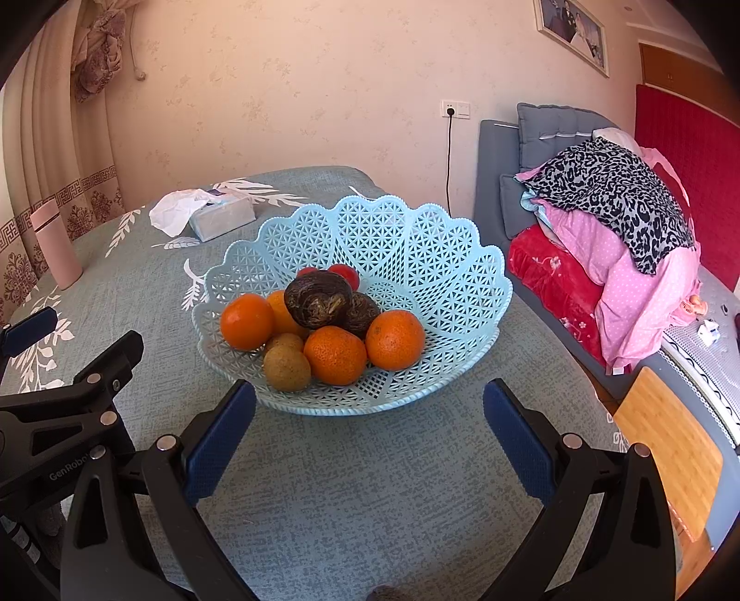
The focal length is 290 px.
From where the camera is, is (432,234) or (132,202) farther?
(132,202)

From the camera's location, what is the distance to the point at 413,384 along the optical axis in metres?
0.15

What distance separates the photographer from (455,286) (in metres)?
0.21

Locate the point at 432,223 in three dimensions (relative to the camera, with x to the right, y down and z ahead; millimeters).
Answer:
(57, -70, 238)

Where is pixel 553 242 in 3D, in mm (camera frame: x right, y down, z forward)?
(840, -276, 1060)

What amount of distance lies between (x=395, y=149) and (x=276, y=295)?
1.18 meters

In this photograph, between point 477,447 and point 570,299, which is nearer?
point 477,447

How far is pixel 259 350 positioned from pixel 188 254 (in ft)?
0.79

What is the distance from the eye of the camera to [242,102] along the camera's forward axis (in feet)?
2.65

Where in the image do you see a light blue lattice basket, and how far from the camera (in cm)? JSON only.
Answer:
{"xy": [416, 240], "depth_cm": 24.8}

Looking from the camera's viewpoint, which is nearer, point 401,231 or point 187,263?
point 401,231

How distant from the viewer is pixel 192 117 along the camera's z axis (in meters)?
0.76

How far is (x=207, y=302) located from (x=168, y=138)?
3.543 feet

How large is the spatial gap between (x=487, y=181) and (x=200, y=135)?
1350mm

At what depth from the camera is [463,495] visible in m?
0.11

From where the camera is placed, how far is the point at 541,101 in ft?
3.82

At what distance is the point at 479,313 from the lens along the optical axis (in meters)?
0.17

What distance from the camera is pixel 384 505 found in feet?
0.38
